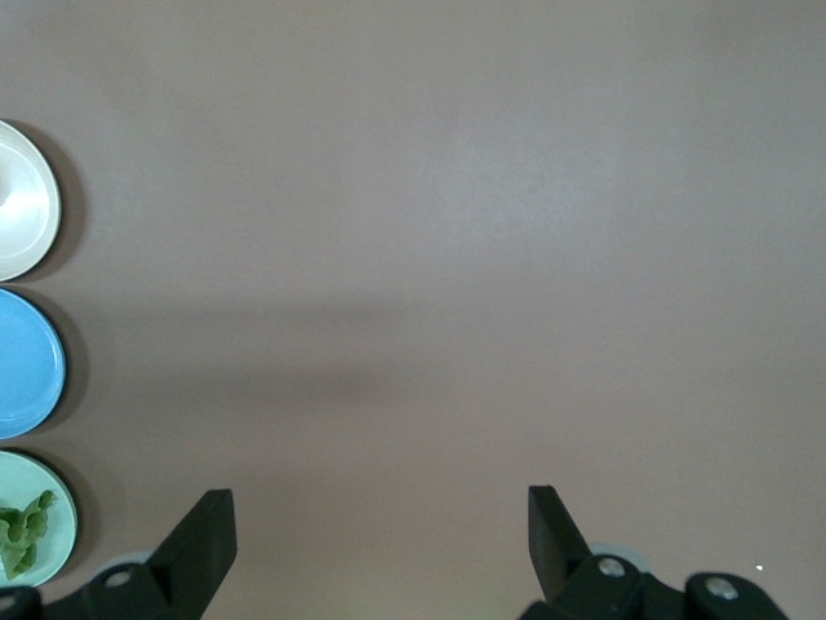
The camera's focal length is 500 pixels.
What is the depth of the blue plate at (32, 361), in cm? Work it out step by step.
Physical size ~ 15.5 cm
Opposite edges: (32, 306), (32, 428)
Size in pixels = 428 - 306 = 122 px
Distance from the camera = focal length * physical size / size in pixels = 500 * 15.5 / 122 = 63.5 cm
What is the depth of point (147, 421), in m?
0.65
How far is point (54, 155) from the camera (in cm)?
60.5
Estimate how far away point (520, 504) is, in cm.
65.9
